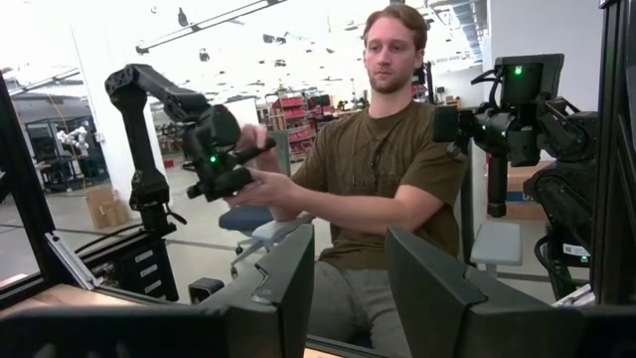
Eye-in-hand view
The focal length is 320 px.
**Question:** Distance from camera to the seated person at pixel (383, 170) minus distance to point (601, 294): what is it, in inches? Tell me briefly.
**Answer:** That's about 17in.

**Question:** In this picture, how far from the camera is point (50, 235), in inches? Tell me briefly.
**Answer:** Its depth is about 24in.

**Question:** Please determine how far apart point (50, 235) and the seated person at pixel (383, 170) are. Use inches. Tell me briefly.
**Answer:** Looks like 26in.

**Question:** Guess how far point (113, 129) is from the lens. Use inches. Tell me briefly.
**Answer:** Close to 132in.

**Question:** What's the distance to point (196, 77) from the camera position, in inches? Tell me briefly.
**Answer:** Close to 167in.

